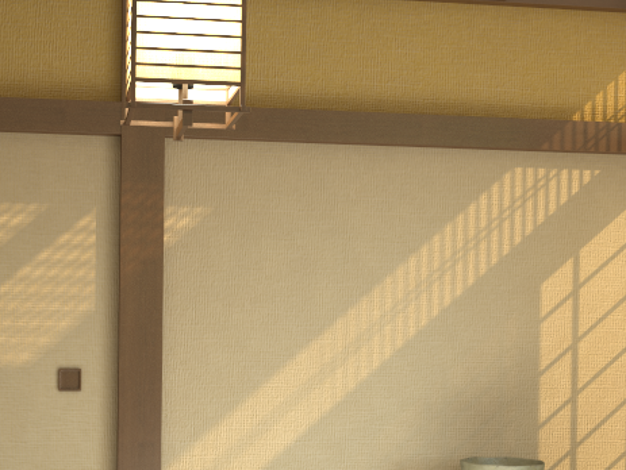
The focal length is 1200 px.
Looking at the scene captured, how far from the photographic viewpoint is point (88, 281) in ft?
17.3

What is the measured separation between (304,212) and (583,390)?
1574 millimetres

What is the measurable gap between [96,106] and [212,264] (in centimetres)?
86

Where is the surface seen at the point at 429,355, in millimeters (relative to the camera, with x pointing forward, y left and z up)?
(5544, -537, -560)

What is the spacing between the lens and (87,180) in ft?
17.4

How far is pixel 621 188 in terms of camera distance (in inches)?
228

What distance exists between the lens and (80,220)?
5.27 meters

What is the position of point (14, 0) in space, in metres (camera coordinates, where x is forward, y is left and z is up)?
(5.27, 1.30, 1.02)

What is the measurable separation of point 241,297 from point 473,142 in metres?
1.28

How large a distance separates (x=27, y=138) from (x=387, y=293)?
1.76 m

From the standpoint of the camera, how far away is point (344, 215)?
5.51 meters

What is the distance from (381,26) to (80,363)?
206cm

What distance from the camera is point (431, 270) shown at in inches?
220

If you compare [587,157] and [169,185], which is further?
[587,157]

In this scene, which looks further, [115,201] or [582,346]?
[582,346]

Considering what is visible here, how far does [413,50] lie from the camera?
5.63 metres

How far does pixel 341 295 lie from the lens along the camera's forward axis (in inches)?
216

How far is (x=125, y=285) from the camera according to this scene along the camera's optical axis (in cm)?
521

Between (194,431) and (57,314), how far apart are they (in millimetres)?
800

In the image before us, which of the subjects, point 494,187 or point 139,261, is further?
point 494,187

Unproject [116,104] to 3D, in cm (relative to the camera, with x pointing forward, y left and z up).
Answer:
(526, 86, 57)
